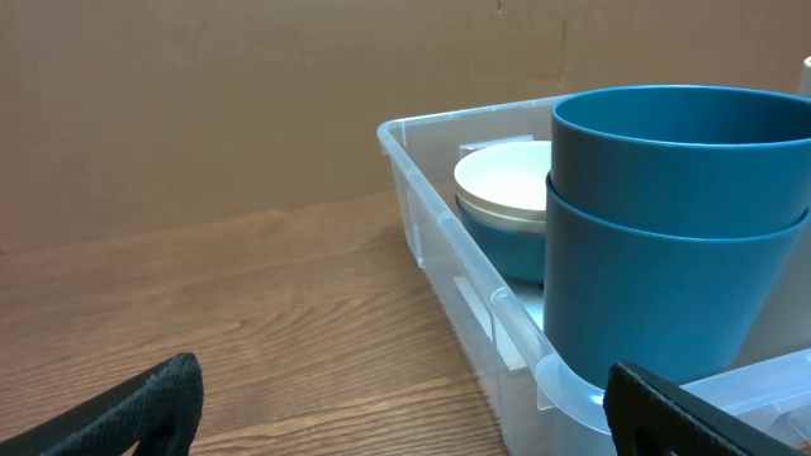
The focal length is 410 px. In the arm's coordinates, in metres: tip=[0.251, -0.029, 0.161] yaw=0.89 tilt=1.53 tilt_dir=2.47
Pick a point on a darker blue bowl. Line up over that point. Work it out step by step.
Darker blue bowl: pixel (499, 247)
Where the gripper would land: below the image
Error right in the image ≈ 0.071 m
Error up in the image ≈ 0.241 m
Image right, in the arm's axes = (cos(yaw), sin(yaw)) = (cos(0.89), sin(0.89)) = (0.629, 0.777)
Image up, in the arm's axes = (-sin(yaw), cos(yaw)) = (-0.777, 0.629)
Move = error right × image right + error up × image up = 0.071 × (0.629, 0.777) + 0.241 × (-0.777, 0.629) = (-0.143, 0.207) m
New position = tip + move = (0.251, -0.029) + (-0.143, 0.207) = (0.108, 0.178) m
Distance to move = √((-0.143)² + 0.207²) = 0.252 m
Lined up before the move (within 0.02 m)? 0.252 ≥ 0.02, so no
